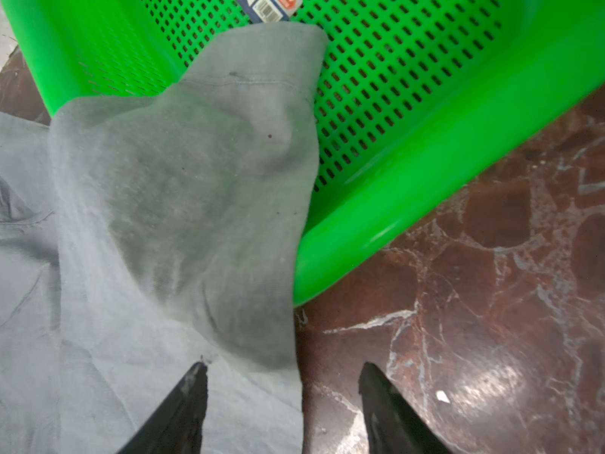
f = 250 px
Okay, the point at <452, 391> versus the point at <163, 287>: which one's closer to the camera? the point at <163, 287>
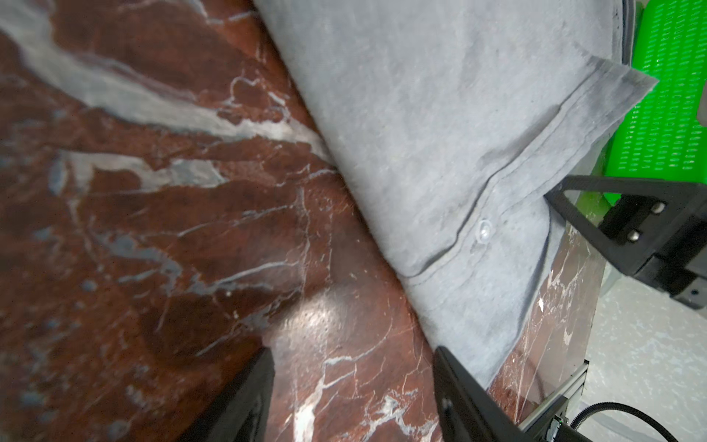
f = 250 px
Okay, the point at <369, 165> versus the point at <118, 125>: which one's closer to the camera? the point at <118, 125>
